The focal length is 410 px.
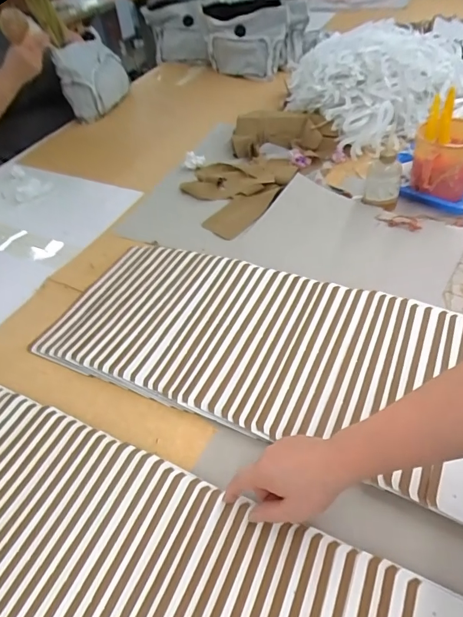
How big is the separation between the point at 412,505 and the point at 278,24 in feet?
4.36

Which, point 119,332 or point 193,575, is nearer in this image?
point 193,575

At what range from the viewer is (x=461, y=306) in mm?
640

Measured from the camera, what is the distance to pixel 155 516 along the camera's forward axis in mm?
456

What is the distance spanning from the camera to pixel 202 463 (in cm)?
49.0

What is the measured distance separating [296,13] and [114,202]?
83.4cm

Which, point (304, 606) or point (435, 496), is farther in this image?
point (435, 496)

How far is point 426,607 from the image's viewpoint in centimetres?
37.7

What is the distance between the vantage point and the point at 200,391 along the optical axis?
1.832ft

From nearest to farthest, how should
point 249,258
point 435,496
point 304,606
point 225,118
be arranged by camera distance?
point 304,606 → point 435,496 → point 249,258 → point 225,118

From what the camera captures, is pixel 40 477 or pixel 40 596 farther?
pixel 40 477

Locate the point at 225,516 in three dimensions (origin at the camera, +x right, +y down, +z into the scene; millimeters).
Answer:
(-6, 226, 445)

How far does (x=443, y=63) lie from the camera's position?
0.96m

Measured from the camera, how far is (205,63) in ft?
4.49

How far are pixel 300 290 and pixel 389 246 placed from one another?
0.697 feet

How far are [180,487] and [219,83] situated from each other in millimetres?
1310

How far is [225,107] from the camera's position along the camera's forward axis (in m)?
1.36

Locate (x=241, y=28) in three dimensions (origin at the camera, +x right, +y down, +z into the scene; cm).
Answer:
(3.1, -85.0, 124.2)

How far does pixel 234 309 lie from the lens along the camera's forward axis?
0.66 m

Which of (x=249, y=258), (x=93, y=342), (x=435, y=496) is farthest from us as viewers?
(x=249, y=258)

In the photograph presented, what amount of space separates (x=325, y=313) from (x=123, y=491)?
37.9cm

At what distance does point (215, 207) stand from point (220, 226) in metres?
0.07

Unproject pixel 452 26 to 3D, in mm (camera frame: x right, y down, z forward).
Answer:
(730, -930, 1350)
